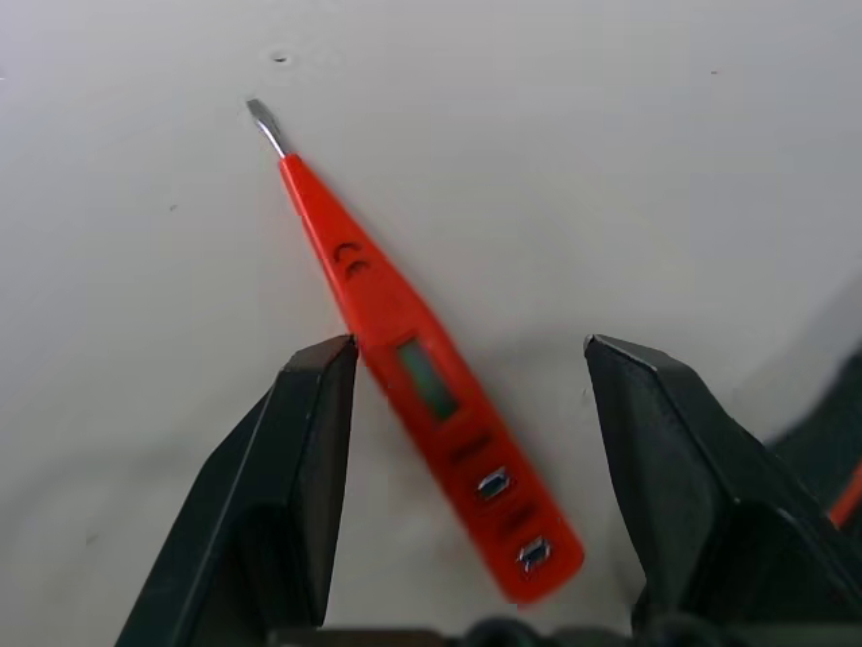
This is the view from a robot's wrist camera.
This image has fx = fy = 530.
I need the width of the thin red tester screwdriver located at column 521, row 535. Measure in inches. 0.6
The thin red tester screwdriver located at column 521, row 535 — real length? Measure in inches. 4.7
Estimate the camera's range to the thin red tester screwdriver located at column 521, row 535. Measure in inches. 3.8
